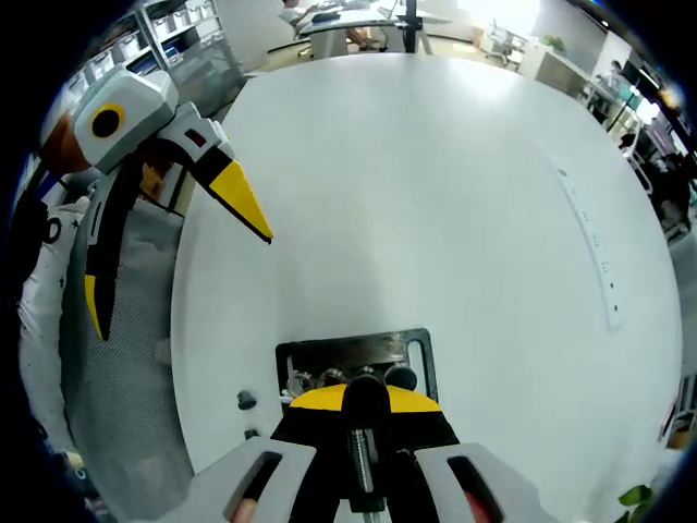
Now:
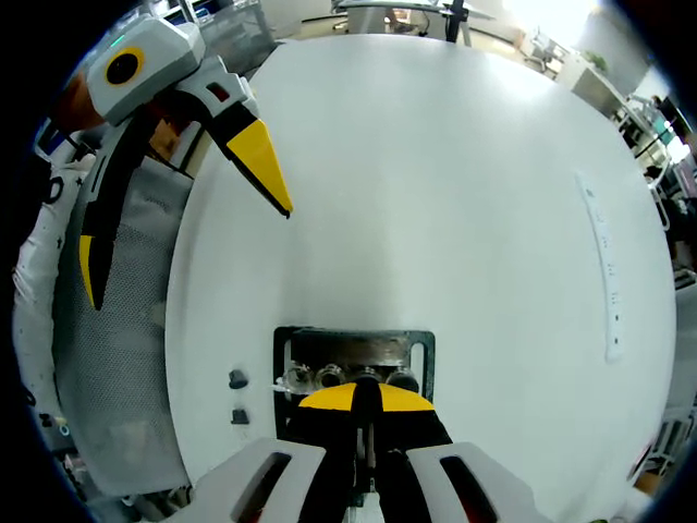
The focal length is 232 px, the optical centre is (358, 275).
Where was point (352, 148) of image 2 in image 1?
[327, 169]
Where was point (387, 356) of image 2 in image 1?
[383, 354]
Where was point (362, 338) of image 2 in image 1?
[357, 340]
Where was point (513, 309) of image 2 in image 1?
[503, 295]
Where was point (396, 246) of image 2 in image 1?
[380, 253]
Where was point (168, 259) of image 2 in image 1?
[167, 295]
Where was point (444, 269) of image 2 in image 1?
[429, 267]
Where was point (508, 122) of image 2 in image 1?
[472, 119]
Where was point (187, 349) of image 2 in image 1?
[194, 377]
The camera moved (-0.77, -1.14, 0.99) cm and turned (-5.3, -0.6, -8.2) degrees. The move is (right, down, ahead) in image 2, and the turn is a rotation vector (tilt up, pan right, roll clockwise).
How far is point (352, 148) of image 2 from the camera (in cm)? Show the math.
Match in image 1: (327, 169)
Lens distortion: too large to triangulate
Depth by eye ≈ 23.4 cm
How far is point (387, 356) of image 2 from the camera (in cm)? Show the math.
Match in image 1: (383, 354)
Lens distortion: small
With the camera's turn undone = (383, 354) rotated by (5.3, 0.6, 8.2) degrees = (375, 334)
Shift in y = 334 - 356 = -22 px
Pixels from centre = 334 - 275 = 59 px
Depth = (focal length × move down - pixels from centre × move ahead) / shift = (232 × (-1.14) - 59 × 0.99) / (-22) = (-264.48 - 58.41) / (-22) = -322.89 / (-22) = 14.7 cm
